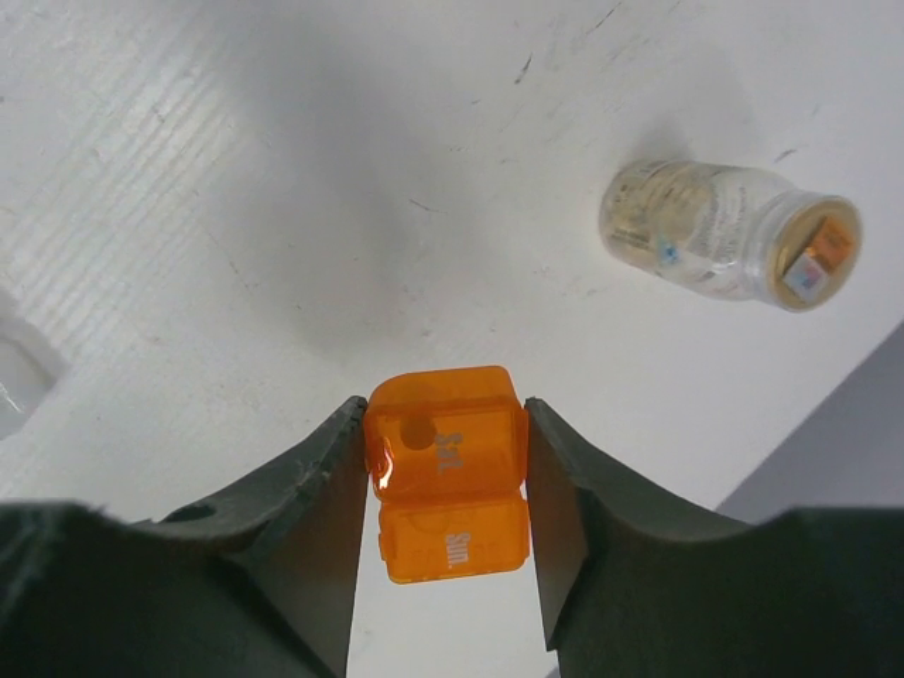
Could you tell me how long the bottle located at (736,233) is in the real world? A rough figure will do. ~99 millimeters
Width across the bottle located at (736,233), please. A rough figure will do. ~48 millimeters
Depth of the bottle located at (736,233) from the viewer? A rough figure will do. ~190 millimeters
